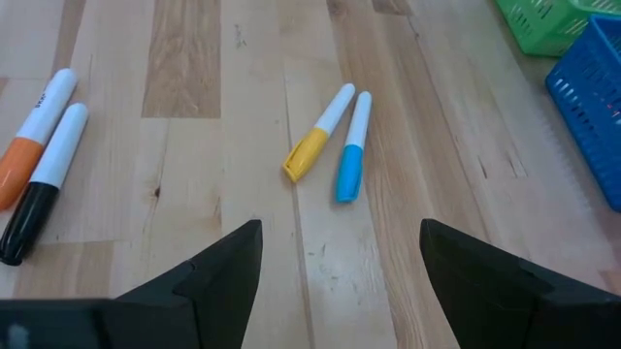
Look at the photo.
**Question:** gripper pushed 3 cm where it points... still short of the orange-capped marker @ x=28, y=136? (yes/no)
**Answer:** yes

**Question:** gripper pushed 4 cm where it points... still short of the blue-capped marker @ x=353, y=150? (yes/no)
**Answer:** yes

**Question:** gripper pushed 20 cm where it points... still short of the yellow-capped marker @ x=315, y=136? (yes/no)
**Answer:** no

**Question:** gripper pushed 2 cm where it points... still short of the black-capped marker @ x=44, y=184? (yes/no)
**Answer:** yes

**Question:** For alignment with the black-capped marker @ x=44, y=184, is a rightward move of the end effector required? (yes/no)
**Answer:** no

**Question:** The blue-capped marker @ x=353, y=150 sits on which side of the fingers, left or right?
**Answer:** right

